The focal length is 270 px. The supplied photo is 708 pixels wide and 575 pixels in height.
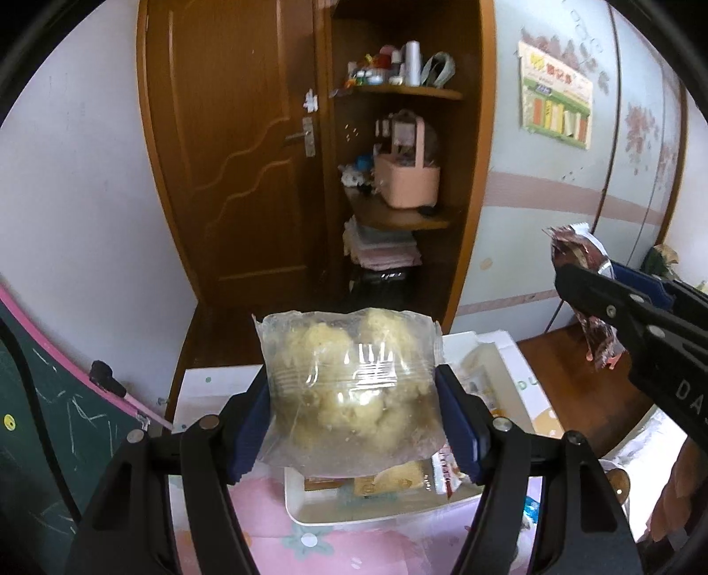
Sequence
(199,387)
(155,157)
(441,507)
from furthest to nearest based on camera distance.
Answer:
(155,157), (199,387), (441,507)

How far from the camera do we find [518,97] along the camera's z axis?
0.498 m

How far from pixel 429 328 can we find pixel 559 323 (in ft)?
5.565

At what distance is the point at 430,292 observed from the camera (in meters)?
1.075

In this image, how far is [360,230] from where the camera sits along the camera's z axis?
118.1 centimetres

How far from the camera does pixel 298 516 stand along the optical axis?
0.222 m

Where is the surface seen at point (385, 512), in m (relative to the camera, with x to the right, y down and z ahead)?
(0.043, 0.271, 0.266)

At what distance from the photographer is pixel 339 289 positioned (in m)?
1.584

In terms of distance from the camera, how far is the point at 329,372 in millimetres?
89

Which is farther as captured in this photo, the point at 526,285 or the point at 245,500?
the point at 526,285

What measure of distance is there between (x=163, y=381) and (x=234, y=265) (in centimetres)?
74.4

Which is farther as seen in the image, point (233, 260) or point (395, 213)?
point (233, 260)

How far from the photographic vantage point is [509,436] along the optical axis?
0.211 ft

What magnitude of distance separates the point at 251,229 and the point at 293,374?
1375mm

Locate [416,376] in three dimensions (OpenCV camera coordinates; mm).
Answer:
(25, 30, 101)

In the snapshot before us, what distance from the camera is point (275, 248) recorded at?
4.601 ft

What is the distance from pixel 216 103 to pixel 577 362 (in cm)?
230.3
